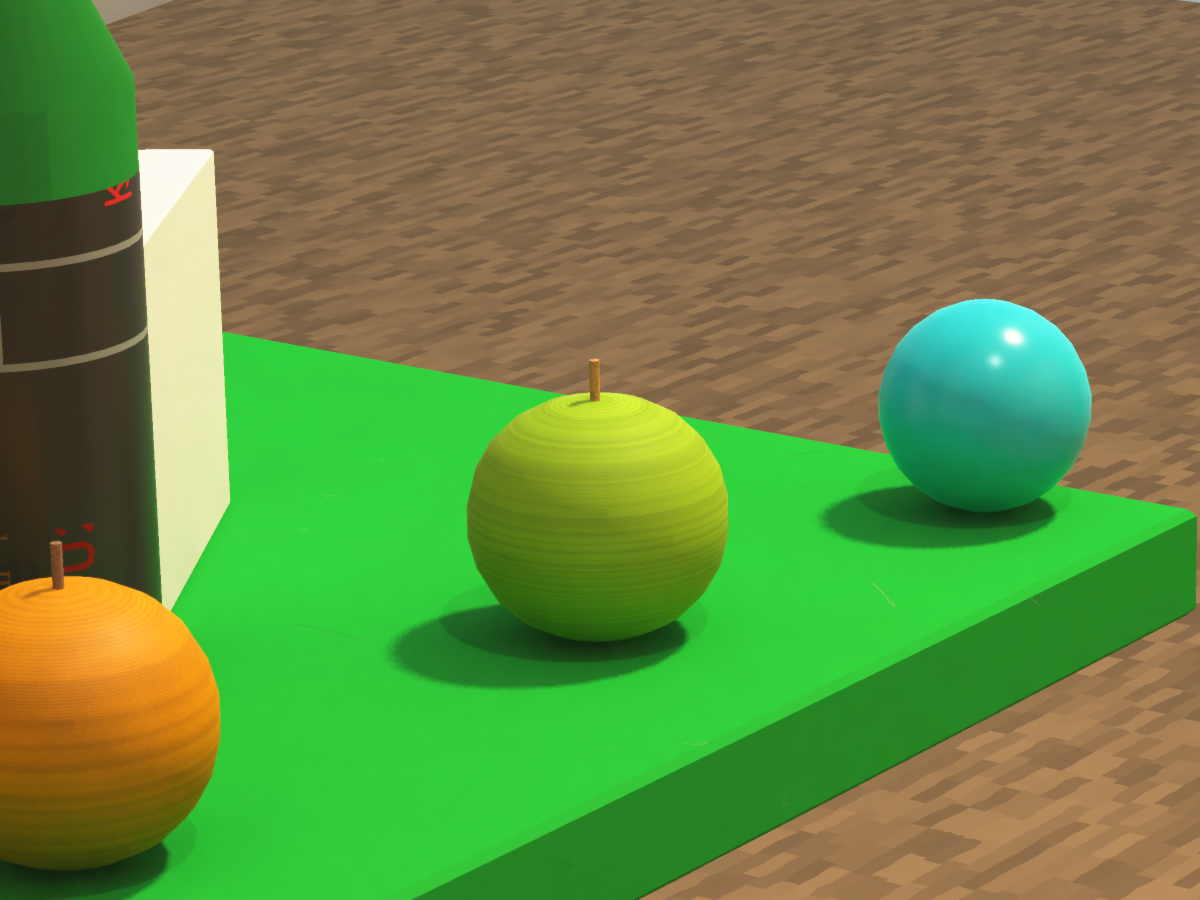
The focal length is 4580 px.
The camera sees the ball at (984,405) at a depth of 1.196 m.
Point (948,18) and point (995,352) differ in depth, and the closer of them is point (995,352).
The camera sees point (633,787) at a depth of 1.037 m.
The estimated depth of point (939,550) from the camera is 1.197 m.
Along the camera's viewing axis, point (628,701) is 1.089 m out.
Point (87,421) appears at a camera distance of 1.062 m.
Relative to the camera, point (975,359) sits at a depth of 1.199 m.
